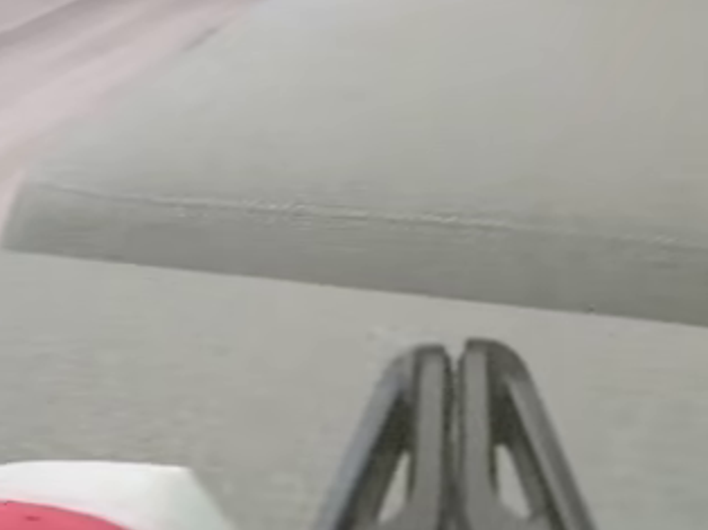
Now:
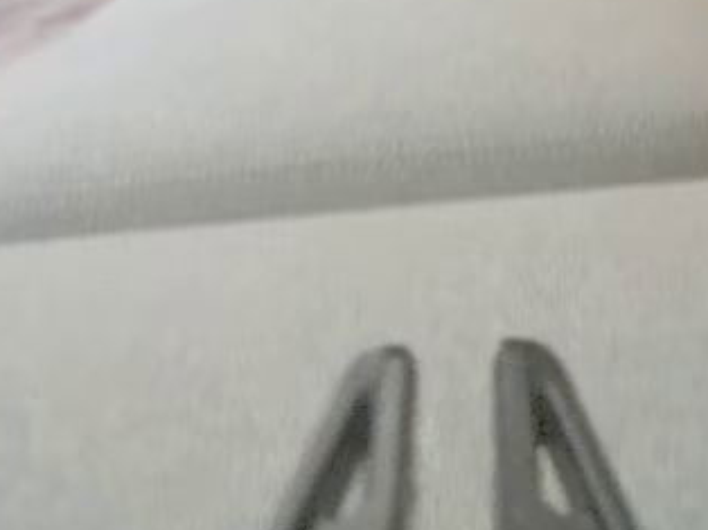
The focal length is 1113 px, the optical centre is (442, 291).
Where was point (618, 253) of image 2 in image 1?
out of view
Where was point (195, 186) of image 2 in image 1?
[321, 223]
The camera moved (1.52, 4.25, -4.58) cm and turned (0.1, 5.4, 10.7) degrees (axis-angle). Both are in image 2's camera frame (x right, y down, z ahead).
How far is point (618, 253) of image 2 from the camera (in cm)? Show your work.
Match in image 1: out of view, so can't triangulate
Estimated depth ≈ 37.2 cm
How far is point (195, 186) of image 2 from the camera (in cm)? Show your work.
Match in image 1: (321, 223)
Lens distortion: small
With the camera's turn undone = (321, 223) rotated by (-0.1, -5.4, -10.7) degrees = (203, 258)
Shift in y = 258 - 186 = 72 px
Pixels from centre = 258 - 291 = -33 px
Depth = (focal length * move down - pixels from centre * move ahead) / shift = (1113 * 4.25 - (-33) * (-4.58)) / 72 = (4730.25 - 151.14) / 72 = 4579.11 / 72 = 63.6 cm
